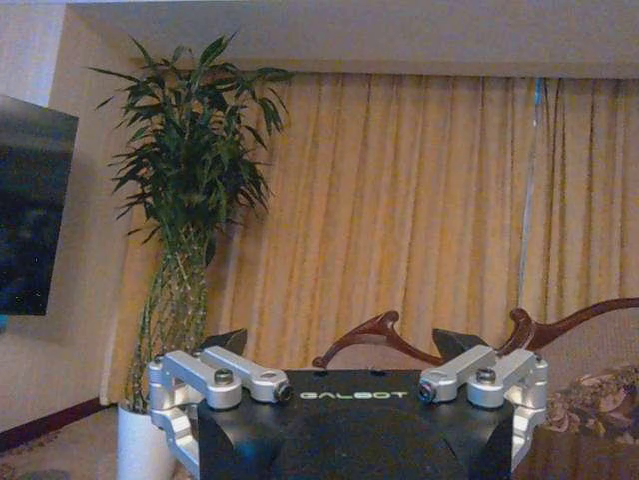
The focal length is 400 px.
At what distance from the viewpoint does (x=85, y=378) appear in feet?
7.859

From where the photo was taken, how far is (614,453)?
534mm

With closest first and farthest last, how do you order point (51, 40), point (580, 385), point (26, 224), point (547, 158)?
point (580, 385), point (26, 224), point (51, 40), point (547, 158)

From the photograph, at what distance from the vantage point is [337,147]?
8.150 ft

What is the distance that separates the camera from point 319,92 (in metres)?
2.551

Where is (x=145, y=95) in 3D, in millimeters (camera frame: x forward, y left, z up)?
(2063, 929, 791)

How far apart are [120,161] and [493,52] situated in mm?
2213

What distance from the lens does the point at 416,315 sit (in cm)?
229.7

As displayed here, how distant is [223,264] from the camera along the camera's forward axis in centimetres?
251.3

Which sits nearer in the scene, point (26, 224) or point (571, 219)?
point (26, 224)

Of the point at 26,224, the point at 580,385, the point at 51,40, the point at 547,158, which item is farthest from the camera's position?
the point at 547,158

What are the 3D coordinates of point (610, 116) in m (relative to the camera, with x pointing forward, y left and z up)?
(2.256, -1.680, 0.746)

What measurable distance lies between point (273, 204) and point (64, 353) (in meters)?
1.483

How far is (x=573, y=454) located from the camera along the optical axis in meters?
0.516

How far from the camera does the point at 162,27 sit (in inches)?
83.58

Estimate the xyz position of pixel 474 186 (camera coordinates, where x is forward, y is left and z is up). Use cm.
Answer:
(231.3, -91.0, 34.7)

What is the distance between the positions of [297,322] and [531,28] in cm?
196.7

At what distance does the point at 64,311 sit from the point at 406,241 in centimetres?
200.5

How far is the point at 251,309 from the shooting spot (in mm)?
2450

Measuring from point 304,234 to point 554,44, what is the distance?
1656 mm

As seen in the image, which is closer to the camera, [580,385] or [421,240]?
[580,385]

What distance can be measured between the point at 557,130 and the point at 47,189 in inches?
106.99
